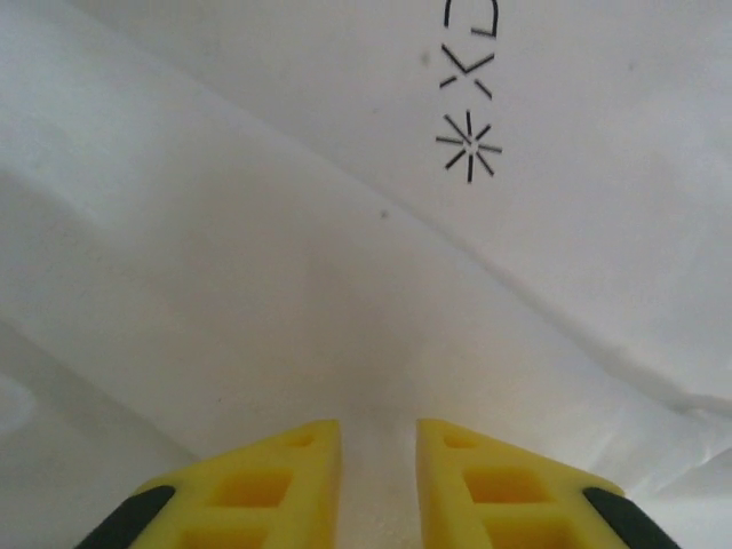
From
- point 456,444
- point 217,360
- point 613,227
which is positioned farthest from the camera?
point 613,227

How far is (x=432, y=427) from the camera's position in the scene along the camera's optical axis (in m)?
0.084

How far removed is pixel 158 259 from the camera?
0.095m

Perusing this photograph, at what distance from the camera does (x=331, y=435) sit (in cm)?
8.1

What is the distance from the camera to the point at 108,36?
0.284ft

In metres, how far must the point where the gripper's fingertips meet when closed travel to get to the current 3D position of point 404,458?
0.029

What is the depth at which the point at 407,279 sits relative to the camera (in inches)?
4.38

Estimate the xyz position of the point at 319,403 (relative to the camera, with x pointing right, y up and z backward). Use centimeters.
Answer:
(-1.3, -3.1, -10.9)

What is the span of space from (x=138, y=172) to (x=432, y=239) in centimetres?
6.7

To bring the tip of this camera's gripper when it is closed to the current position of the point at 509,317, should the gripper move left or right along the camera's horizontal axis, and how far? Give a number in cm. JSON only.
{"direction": "right", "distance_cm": 3.6}

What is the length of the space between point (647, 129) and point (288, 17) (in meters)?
0.101

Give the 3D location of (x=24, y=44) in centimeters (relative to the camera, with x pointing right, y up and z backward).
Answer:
(-6.5, 4.3, -8.3)

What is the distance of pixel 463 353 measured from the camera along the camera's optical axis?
0.388 ft

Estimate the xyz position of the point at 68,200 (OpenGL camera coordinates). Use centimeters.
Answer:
(-6.1, 1.5, -8.9)

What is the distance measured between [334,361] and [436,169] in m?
0.053

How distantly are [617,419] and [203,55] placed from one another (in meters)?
0.147

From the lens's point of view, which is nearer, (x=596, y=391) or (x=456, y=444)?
(x=456, y=444)

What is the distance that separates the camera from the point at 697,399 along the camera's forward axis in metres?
0.143

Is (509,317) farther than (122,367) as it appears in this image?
Yes

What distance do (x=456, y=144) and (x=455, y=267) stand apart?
30mm

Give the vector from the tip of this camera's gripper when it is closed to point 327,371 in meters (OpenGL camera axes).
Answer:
(-0.012, 0.012, -0.016)

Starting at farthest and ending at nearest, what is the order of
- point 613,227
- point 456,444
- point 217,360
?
point 613,227 > point 217,360 > point 456,444

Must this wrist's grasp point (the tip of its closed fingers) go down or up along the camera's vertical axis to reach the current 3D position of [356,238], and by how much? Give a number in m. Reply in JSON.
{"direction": "up", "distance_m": 0.044}

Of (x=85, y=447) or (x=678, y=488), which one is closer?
(x=85, y=447)

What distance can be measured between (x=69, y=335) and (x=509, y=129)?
0.111 metres

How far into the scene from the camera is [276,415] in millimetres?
107

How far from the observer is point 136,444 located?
3.90 inches
